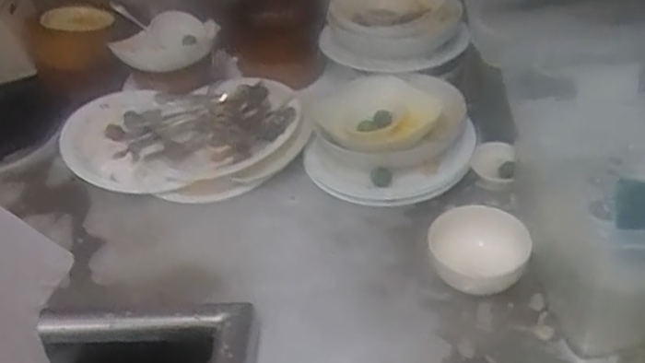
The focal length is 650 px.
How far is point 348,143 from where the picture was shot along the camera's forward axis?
86.6 centimetres

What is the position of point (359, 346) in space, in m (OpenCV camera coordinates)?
(0.039, 0.175, 0.681)

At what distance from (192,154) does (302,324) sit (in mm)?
327

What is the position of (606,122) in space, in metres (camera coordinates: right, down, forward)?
(0.347, -0.072, 0.789)

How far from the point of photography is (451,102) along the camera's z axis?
0.933 meters

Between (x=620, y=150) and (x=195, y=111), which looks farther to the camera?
(x=195, y=111)

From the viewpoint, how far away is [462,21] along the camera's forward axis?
3.309 ft

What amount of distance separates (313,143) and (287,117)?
82mm

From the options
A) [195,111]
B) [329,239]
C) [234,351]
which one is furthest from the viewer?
[195,111]

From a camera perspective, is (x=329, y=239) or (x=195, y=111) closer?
(x=329, y=239)

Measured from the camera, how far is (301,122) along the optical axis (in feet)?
2.955

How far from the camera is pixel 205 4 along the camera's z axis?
119.2 cm

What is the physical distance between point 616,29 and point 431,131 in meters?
0.264

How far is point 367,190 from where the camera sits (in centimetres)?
84.4

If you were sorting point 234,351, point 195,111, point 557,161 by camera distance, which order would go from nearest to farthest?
point 234,351 → point 557,161 → point 195,111

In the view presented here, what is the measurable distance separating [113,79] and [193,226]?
1.280 feet

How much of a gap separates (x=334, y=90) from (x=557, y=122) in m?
0.350

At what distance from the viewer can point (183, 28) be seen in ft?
3.435

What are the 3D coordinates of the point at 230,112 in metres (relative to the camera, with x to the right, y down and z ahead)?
(-0.136, -0.102, 0.957)

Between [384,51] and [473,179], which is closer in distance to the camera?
[473,179]

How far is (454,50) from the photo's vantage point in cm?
98.2

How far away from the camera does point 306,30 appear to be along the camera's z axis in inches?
41.97

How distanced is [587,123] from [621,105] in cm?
4.4
